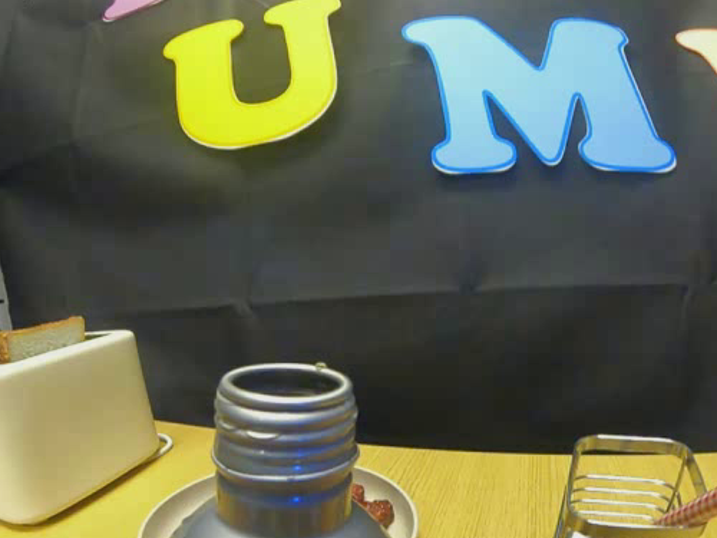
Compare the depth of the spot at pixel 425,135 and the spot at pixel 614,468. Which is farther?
The spot at pixel 425,135
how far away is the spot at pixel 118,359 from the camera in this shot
404 mm
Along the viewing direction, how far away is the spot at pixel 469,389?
538 mm
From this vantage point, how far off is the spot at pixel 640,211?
494 mm
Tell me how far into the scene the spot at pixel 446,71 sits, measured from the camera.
562 mm
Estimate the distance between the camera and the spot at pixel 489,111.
547 mm
